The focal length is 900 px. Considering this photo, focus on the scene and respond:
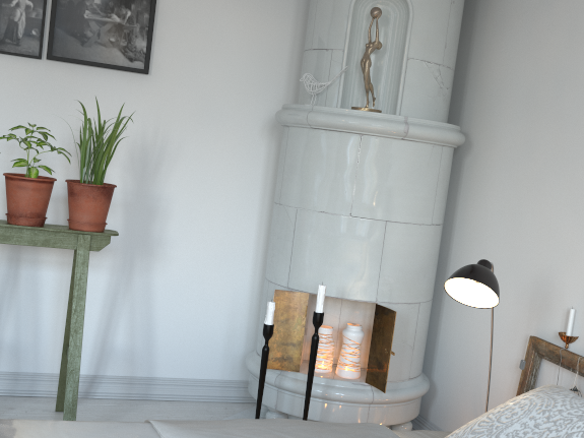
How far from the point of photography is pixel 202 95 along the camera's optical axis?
394cm

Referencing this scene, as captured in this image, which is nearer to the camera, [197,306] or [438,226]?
[438,226]

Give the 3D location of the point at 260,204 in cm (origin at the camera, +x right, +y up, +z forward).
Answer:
(-14, 6, 407)

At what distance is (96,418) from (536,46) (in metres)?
2.25

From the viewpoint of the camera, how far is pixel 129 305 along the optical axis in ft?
12.9

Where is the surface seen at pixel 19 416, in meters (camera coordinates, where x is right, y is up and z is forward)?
(-1.07, -0.77, 3.55)

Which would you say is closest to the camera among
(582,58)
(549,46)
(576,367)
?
(576,367)

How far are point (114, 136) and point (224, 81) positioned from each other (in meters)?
0.78

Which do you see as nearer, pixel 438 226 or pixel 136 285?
pixel 438 226

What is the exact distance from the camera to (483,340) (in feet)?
11.5

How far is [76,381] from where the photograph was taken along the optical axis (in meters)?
3.29

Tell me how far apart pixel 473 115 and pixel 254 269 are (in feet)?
3.91

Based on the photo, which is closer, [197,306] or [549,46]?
[549,46]

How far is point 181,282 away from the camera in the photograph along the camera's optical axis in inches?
158

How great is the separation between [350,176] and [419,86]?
0.44 metres

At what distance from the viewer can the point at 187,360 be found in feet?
13.3

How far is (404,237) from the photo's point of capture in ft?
11.3

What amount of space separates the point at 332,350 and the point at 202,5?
157 cm

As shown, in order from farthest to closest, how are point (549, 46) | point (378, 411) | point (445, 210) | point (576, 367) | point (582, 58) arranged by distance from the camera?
point (445, 210) → point (378, 411) → point (549, 46) → point (582, 58) → point (576, 367)

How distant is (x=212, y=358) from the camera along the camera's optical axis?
4084mm

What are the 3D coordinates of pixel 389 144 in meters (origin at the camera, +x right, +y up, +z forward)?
(0.37, 0.28, 3.38)

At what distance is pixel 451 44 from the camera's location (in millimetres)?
3544

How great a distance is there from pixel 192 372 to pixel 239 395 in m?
0.24
